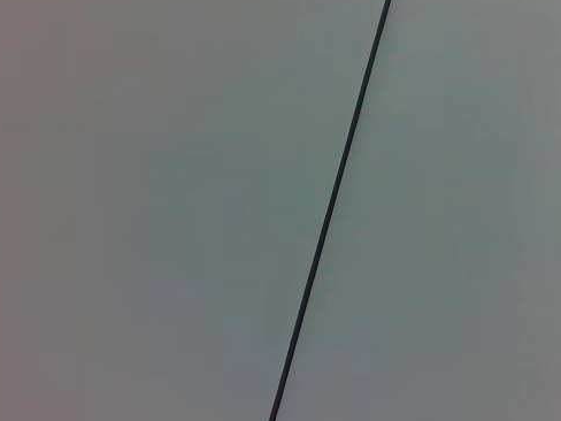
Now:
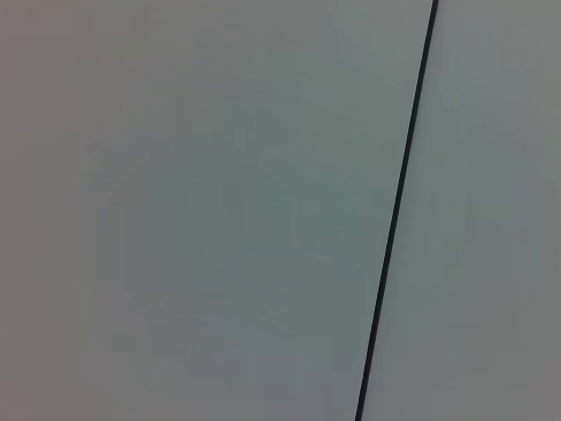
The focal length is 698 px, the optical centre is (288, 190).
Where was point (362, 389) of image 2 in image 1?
[284, 375]
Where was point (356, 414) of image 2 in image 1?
[276, 399]
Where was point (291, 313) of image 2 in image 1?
[221, 298]
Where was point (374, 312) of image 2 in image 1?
[301, 302]
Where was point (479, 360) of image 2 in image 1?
[399, 354]
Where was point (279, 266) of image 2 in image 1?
[213, 252]
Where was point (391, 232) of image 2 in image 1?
[325, 226]
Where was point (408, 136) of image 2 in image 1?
[349, 135]
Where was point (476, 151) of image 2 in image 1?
[412, 154]
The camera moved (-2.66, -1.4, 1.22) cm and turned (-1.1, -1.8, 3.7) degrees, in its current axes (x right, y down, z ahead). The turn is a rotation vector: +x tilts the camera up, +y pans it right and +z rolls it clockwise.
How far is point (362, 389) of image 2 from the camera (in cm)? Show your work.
In image 1: (284, 375)
Lens distortion: small
Corrected for the turn = (284, 375) rotated by (1.1, 1.8, -3.7) degrees = (317, 360)
Parallax in x = 317 - 362 = -45 px
Pixels from centre = 317 - 288 = 29 px
Depth = (focal length · move right - pixels from centre · move ahead) / parallax = (698 · (-2.66) - 29 · 1.22) / (-45) = (-1856.68 - 35.38) / (-45) = -1892.06 / (-45) = 42.0 cm
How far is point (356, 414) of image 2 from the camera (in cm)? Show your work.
In image 1: (276, 399)
Lens distortion: small
Corrected for the turn = (276, 399) rotated by (1.1, 1.8, -3.7) degrees = (311, 384)
Parallax in x = 311 - 356 = -45 px
Pixels from centre = 311 - 288 = 23 px
Depth = (focal length · move right - pixels from centre · move ahead) / parallax = (698 · (-2.66) - 23 · 1.22) / (-45) = (-1856.68 - 28.06) / (-45) = -1884.74 / (-45) = 41.9 cm
